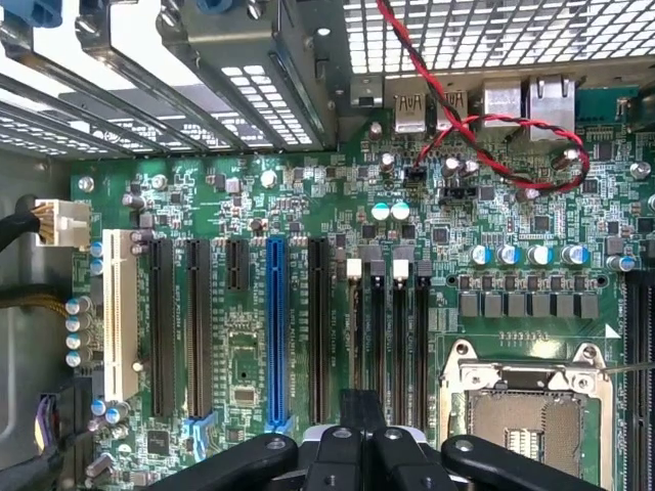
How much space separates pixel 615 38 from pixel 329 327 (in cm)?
15.8

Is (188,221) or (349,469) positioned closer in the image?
(349,469)

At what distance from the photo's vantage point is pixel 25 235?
197 mm

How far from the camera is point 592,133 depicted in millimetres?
182

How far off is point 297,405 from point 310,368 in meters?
0.02

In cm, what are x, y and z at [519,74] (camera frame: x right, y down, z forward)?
(7.5, -6.8, 15.4)

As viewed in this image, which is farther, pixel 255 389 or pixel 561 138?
pixel 255 389

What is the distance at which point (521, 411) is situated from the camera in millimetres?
186

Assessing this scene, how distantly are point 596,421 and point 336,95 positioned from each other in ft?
0.62

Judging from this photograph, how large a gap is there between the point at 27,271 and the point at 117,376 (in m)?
0.07

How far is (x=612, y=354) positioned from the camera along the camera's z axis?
0.18 meters

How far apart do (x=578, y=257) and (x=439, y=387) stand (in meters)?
0.09

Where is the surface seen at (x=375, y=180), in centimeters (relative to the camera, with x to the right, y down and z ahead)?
(2.3, -3.4, 19.6)

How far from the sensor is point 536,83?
157mm

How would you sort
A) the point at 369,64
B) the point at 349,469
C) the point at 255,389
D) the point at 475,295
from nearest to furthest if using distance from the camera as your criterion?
the point at 349,469, the point at 369,64, the point at 475,295, the point at 255,389

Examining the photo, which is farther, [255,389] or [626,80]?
[255,389]

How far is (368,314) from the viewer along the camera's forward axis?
194 mm

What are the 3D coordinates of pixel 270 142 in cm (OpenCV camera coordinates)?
(-2.6, -5.0, 18.7)

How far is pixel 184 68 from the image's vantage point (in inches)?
4.28

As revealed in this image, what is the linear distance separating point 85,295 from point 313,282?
0.414 ft

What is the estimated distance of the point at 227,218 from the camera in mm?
205

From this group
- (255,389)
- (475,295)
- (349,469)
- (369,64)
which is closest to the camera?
(349,469)

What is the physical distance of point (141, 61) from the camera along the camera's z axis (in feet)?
0.35
